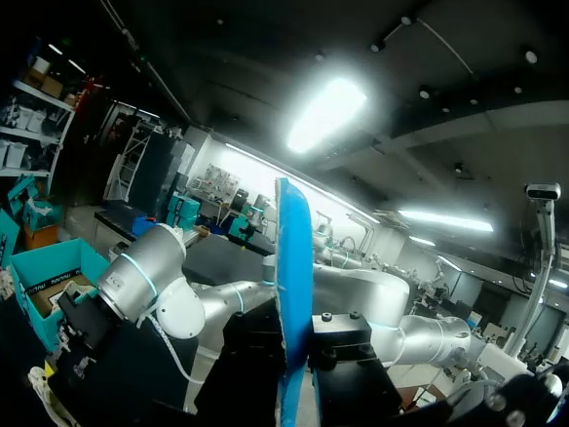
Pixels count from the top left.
The spot at (447, 303) further away than the spot at (223, 57)?

yes

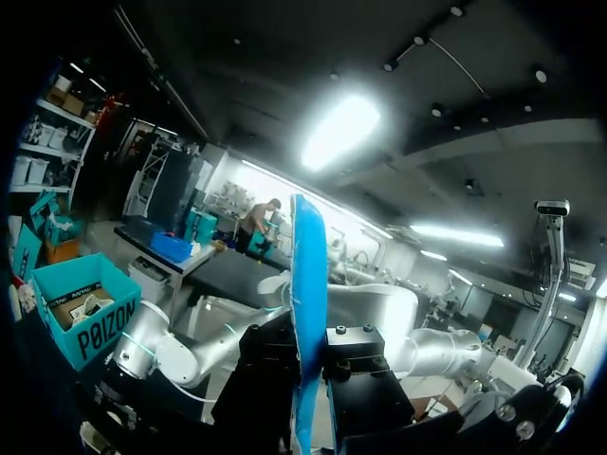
The spot at (234, 110) further away than the spot at (425, 336)?

yes

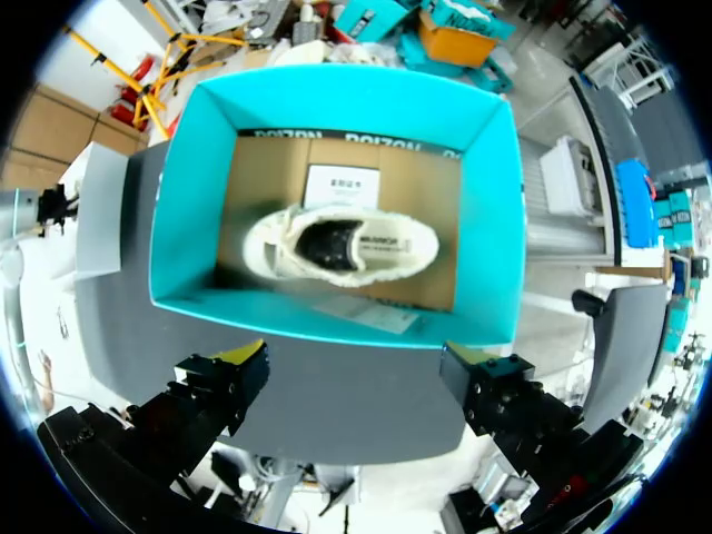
The spot at (389, 365) further away than the spot at (545, 344)?

no

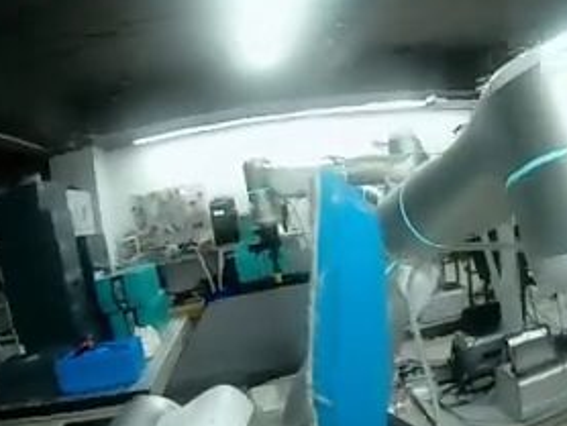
The spot at (37, 41) further away than the spot at (433, 109)?

no

